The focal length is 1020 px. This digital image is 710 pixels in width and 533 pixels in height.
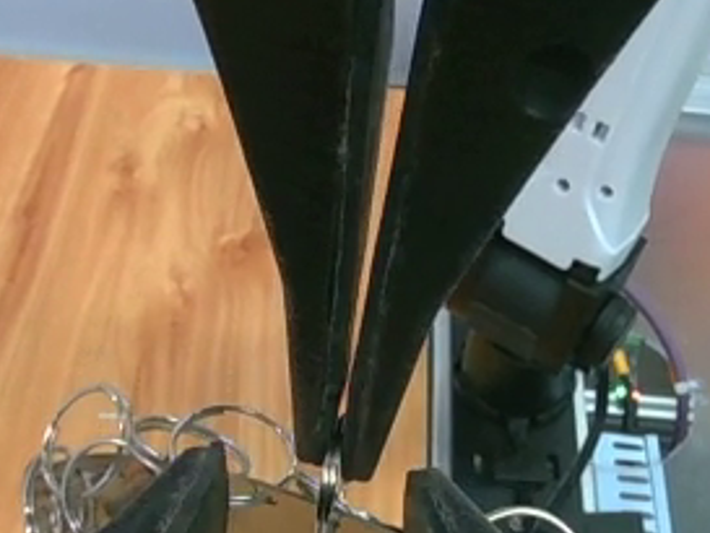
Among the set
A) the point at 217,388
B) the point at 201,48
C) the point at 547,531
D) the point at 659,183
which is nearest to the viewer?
the point at 547,531

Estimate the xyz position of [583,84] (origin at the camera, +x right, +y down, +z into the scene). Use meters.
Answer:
(0.022, -0.018, 0.103)

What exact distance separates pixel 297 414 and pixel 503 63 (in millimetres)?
66

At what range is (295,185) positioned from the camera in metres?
0.12

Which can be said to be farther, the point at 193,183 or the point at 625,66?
the point at 193,183

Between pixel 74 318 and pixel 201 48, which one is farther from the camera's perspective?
pixel 201 48

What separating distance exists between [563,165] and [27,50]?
0.53 m

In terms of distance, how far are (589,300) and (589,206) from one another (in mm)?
45

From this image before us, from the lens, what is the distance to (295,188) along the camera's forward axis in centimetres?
11.8

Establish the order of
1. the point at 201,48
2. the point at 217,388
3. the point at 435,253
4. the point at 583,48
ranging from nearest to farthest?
the point at 583,48
the point at 435,253
the point at 217,388
the point at 201,48

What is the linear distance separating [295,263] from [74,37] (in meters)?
0.73

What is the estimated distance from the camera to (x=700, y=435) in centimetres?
58.5

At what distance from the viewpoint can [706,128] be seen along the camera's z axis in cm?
75.5

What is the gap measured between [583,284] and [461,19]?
0.38 m

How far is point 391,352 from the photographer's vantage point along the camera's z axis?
135mm

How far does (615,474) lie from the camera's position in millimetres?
564

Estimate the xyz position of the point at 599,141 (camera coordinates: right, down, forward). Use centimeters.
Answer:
(10.0, -5.1, 42.7)

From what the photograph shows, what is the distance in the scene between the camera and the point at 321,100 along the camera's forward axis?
10.8cm

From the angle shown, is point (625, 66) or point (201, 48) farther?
point (201, 48)

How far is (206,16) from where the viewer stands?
3.99 inches

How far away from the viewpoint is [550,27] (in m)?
0.10

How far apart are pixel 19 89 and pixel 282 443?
339 mm

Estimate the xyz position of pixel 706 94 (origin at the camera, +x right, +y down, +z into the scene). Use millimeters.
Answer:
(257, -125, 767)
